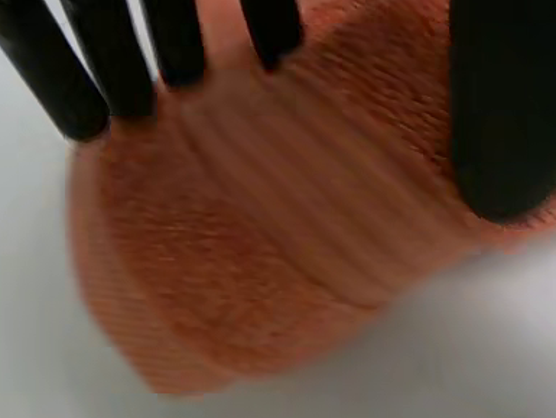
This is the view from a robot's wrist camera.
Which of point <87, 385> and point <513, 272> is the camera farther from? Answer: point <87, 385>
